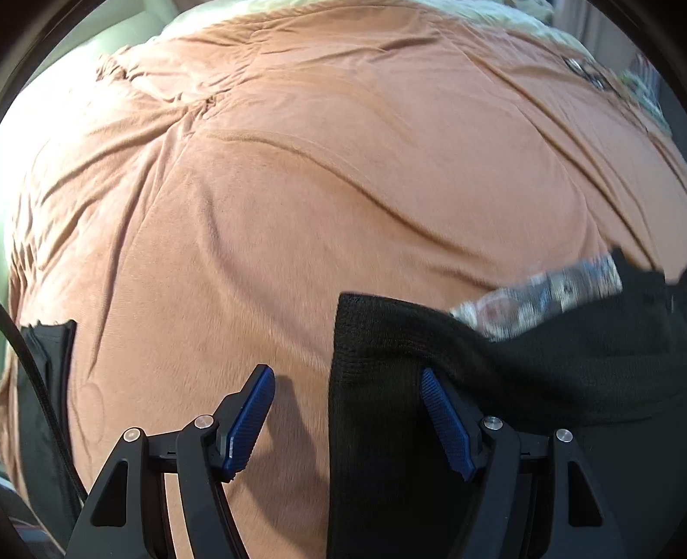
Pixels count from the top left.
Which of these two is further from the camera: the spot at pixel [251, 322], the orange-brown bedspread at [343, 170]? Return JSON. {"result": "orange-brown bedspread at [343, 170]"}
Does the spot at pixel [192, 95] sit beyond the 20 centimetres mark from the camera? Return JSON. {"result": true}
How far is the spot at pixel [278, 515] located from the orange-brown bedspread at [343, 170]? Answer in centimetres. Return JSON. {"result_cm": 20.6}
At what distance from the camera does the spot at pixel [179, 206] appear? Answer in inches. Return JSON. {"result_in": 7.4}
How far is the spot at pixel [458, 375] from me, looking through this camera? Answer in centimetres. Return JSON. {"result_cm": 9.7}
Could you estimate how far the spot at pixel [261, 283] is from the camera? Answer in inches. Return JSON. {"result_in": 5.6}
